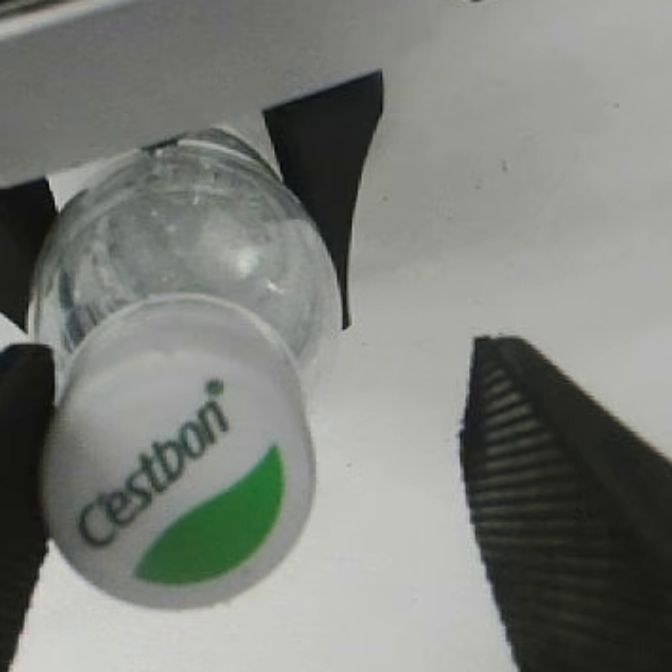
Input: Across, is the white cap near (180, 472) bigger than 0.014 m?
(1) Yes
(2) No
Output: 1
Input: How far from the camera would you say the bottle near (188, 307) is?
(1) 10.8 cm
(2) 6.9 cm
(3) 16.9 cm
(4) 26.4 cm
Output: 1
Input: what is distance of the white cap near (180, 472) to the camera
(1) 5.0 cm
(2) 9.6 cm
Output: 2
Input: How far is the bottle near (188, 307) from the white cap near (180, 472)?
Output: 2.0 cm
